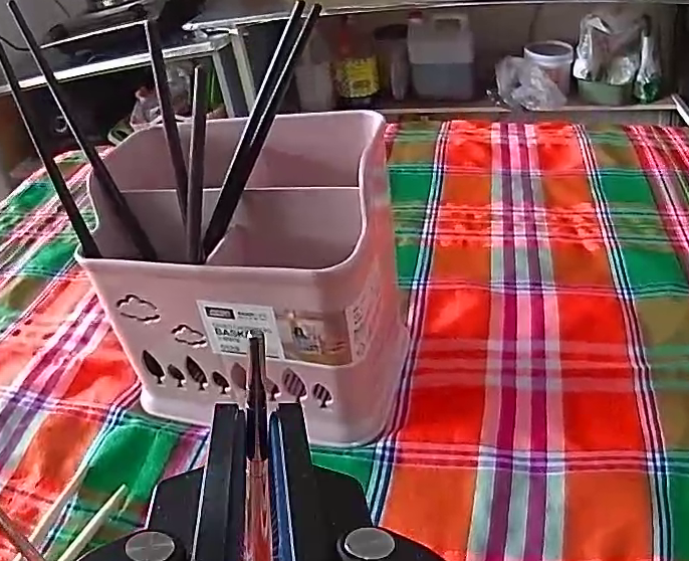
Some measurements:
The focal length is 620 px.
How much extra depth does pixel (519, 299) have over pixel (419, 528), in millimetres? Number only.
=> 119
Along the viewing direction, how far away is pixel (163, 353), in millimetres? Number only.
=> 316
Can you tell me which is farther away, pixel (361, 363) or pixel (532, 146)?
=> pixel (532, 146)
